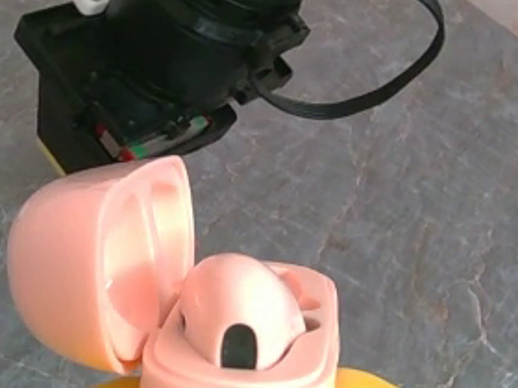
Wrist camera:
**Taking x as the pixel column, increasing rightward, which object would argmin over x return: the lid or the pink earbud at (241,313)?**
The lid

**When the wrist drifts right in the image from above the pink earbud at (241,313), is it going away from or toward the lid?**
Away from

